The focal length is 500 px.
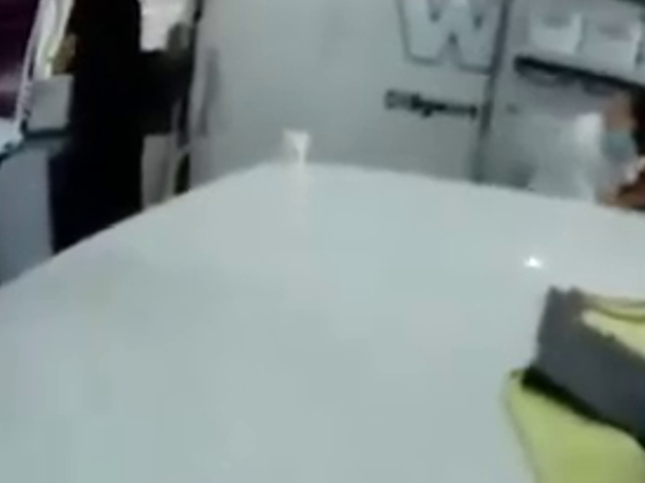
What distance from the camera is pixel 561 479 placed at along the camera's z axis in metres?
0.231

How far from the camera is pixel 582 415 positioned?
0.290 meters

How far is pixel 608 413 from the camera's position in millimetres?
283

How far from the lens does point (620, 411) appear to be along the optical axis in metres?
0.277

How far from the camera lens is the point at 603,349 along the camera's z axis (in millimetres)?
304

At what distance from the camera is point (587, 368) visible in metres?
0.308

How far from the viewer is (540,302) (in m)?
0.485

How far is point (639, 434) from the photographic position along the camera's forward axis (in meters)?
0.261

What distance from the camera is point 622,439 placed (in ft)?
0.860
